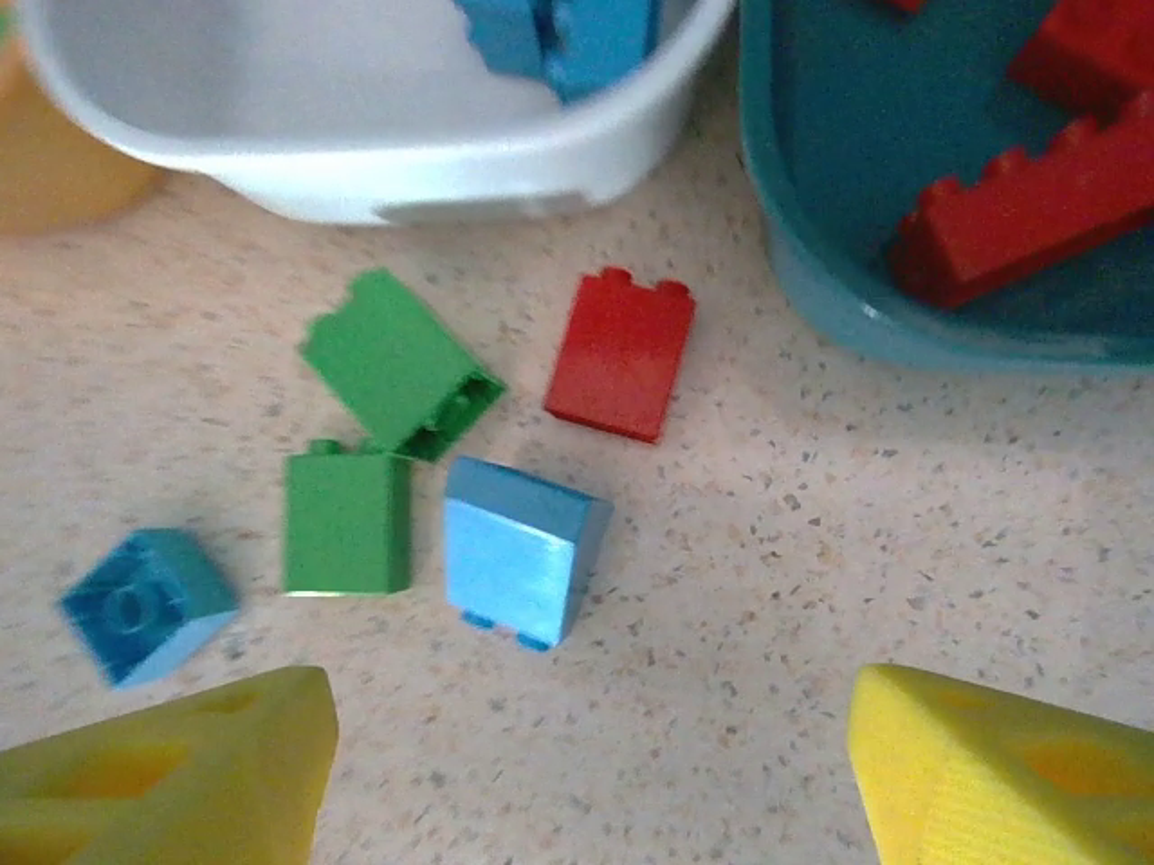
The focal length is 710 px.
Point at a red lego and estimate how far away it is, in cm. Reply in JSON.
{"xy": [622, 357], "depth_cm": 18.4}
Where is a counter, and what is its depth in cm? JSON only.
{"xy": [812, 541], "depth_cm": 18.6}
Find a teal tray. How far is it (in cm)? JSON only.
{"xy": [830, 163], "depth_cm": 19.0}
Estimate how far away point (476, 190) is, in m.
0.17
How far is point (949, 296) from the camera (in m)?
0.16
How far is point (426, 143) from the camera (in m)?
0.14
